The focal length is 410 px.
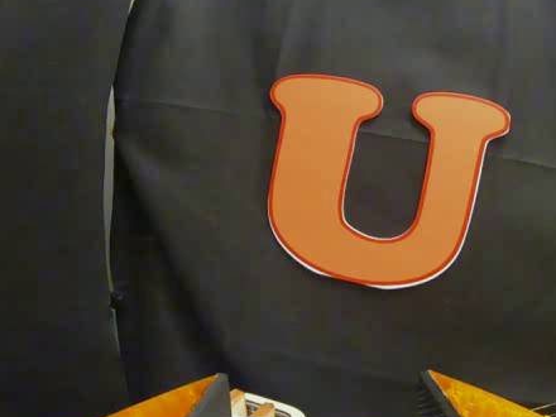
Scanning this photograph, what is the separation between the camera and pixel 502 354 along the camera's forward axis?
42.4 cm

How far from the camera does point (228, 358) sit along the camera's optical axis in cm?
57.2

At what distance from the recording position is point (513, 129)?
40.6 centimetres

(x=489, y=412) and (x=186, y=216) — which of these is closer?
(x=489, y=412)

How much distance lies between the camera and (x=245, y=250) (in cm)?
54.8

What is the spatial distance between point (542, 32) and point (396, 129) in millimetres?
244

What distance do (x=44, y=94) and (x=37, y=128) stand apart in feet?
0.178

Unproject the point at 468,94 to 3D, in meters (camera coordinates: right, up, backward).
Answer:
(0.222, 0.157, -0.423)

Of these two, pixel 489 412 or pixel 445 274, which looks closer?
pixel 489 412

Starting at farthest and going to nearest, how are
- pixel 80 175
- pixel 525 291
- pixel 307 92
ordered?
pixel 80 175
pixel 307 92
pixel 525 291

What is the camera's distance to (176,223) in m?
0.580

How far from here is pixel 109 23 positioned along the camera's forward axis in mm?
524

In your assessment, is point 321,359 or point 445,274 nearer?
point 445,274

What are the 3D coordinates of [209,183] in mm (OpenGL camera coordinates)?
(-97, 39, -558)

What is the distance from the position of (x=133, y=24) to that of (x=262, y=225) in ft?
1.412

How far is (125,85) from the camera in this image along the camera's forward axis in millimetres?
586

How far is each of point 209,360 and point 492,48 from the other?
64.9 cm

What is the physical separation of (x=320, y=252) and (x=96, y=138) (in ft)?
1.253

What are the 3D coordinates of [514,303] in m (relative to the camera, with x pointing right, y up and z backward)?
(0.285, -0.136, -0.419)

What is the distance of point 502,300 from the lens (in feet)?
1.395

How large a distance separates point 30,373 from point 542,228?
2.508 feet

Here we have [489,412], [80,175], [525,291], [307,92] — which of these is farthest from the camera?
[80,175]

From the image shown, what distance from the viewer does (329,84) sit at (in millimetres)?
487
